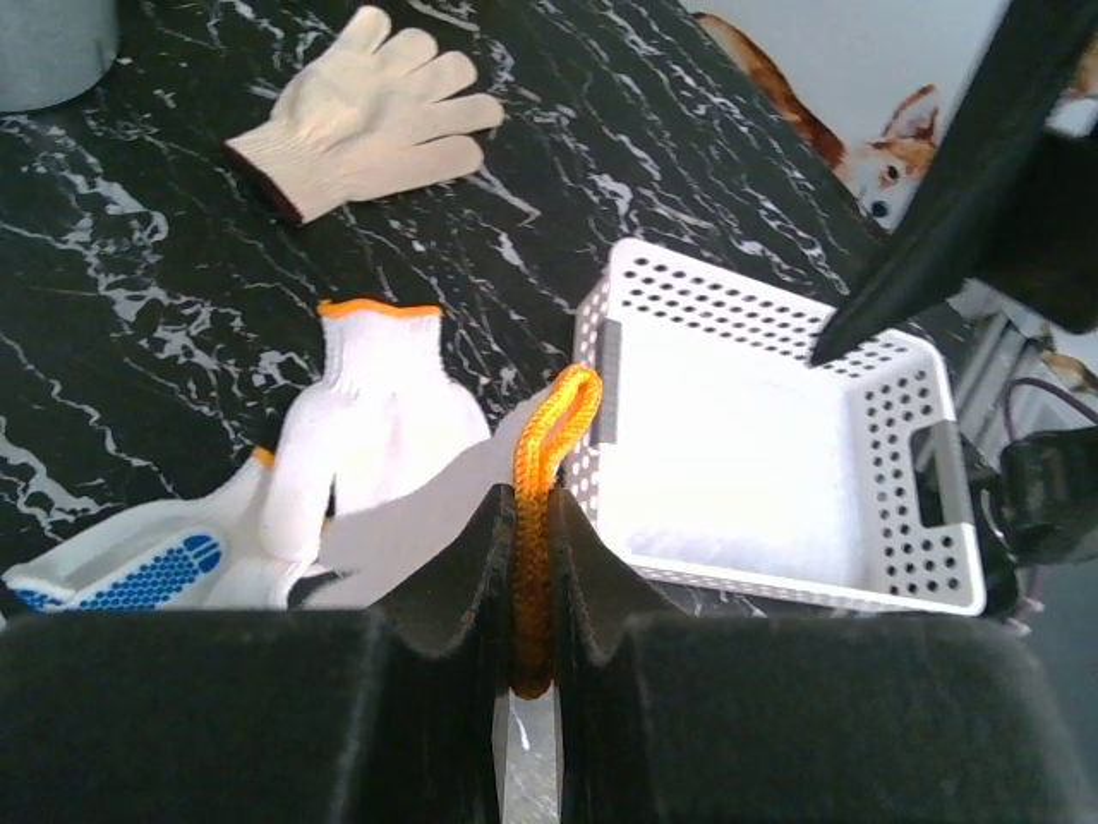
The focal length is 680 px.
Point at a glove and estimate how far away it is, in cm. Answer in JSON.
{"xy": [364, 127], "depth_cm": 47.5}
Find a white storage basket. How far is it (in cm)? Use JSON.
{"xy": [764, 450], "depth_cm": 52.7}
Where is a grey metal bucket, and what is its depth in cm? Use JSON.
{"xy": [59, 43], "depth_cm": 37.5}
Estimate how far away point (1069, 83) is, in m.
0.166
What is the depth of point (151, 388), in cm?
37.2
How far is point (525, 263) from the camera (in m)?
0.501
